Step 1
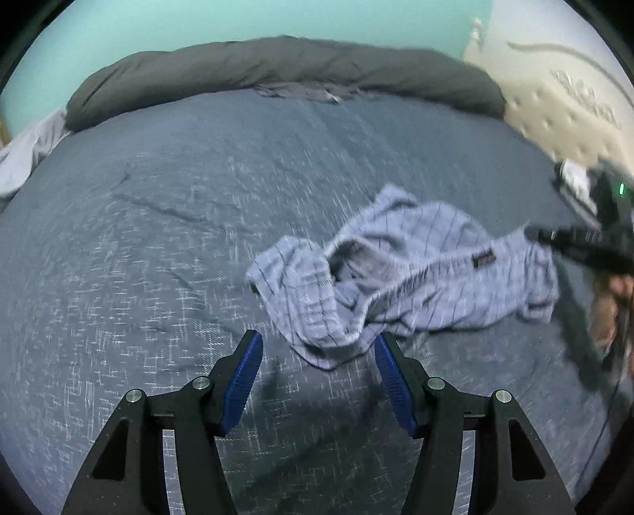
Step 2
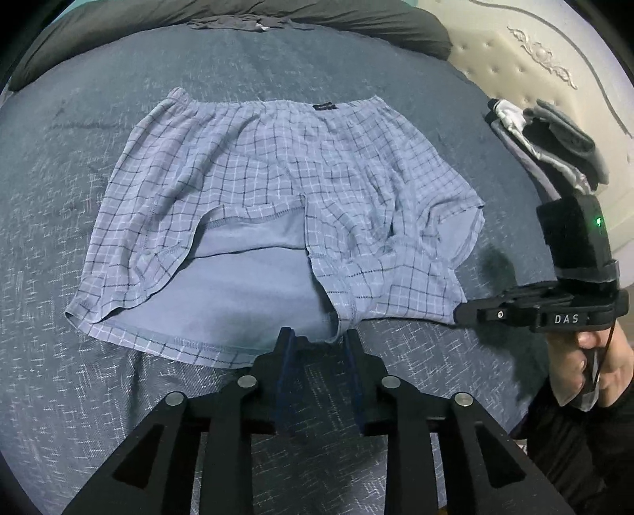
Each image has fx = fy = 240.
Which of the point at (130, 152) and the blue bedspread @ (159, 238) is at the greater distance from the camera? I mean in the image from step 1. point at (130, 152)
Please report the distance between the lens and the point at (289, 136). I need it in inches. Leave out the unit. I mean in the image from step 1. 13.7
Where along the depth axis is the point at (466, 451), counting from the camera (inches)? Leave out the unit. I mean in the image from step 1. 4.2
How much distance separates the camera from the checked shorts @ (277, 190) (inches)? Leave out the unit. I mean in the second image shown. 6.9
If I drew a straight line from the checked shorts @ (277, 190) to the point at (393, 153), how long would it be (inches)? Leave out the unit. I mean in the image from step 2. 5.7
